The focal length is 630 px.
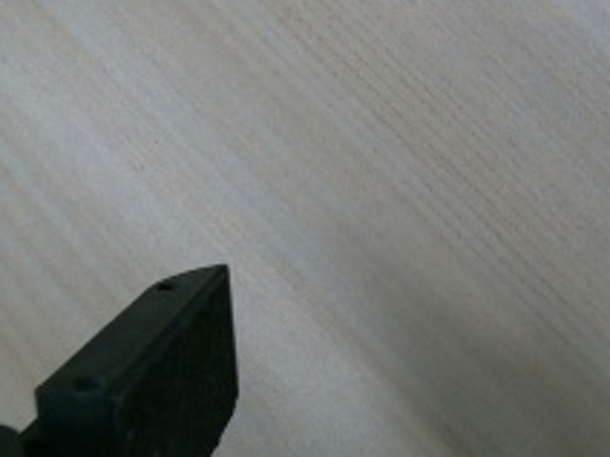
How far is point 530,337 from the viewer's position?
12.9 centimetres

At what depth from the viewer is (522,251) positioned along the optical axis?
13.0 centimetres

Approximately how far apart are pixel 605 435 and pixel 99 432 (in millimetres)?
107

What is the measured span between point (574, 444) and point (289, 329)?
68mm

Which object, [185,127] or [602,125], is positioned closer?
[602,125]

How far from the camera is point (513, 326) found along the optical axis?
13.0 centimetres

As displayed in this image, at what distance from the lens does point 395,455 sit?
0.136m

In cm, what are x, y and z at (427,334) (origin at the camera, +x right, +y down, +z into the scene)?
(2.7, 2.3, 13.4)

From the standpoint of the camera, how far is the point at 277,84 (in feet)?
0.471

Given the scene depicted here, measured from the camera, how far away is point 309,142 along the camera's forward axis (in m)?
0.141

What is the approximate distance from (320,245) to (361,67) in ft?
0.132

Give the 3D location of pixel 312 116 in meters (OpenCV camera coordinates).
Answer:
(0.002, -0.025, 0.141)

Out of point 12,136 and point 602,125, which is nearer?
point 602,125

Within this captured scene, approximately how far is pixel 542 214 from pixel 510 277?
0.015 metres

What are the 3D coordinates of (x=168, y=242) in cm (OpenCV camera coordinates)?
(-3.0, 0.3, 14.9)

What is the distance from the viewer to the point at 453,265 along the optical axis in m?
0.133

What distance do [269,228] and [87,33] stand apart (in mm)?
61

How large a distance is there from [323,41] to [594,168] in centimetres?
6.5

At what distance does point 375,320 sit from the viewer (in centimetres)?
13.7

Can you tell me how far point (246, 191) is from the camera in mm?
145
